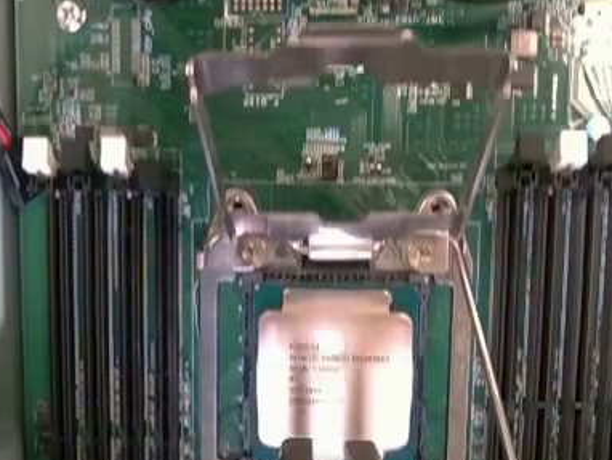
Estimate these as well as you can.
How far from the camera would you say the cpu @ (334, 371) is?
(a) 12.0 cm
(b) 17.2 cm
(b)
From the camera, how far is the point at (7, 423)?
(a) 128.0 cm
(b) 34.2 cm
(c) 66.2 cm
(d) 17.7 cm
(d)
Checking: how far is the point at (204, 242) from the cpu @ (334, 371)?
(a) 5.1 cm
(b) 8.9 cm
(a)
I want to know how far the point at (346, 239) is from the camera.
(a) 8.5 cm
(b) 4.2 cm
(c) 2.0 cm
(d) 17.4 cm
(d)
